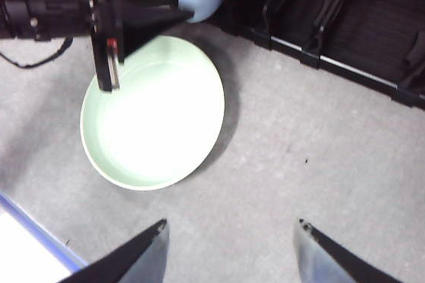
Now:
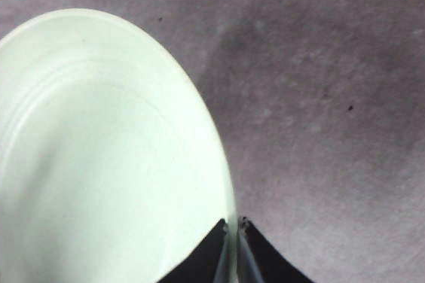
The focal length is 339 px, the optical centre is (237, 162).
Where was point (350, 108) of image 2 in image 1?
[306, 161]
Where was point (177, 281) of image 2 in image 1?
on the gripper
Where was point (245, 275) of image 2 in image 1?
on the gripper
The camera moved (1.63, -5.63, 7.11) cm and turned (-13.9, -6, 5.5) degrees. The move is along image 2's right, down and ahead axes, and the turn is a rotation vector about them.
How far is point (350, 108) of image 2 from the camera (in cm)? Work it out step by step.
In image 1: (306, 161)
Lens distortion: small
With the camera's turn undone = (306, 161) rotated by (13.9, 6, -5.5) degrees = (343, 67)
Parallax in y = 67 - 108 = -41 px
Pixels from centre = 67 - 162 = -95 px
Depth = (focal length · move down - pixels from centre · move ahead) / parallax = (339 · (-5.63) - (-95) · 7.11) / (-41) = (-1908.57 - (-675.45)) / (-41) = -1233.12 / (-41) = 30.1 cm
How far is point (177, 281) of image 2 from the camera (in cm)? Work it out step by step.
In image 1: it moves with the camera, so can't triangulate
Depth by eye ≈ 8.3 cm
